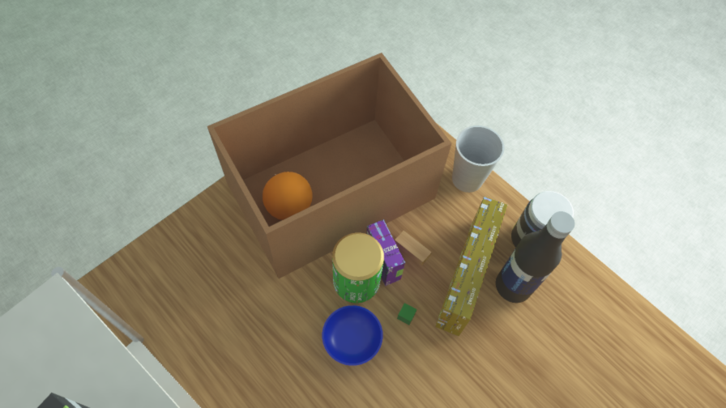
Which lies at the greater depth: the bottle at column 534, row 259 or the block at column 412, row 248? block
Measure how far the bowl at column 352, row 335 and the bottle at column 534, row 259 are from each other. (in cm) 29
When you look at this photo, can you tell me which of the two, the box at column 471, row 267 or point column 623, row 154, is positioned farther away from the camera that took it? point column 623, row 154
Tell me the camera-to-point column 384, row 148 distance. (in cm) 103
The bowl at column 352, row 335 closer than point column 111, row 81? yes
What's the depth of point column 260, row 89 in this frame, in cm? 190
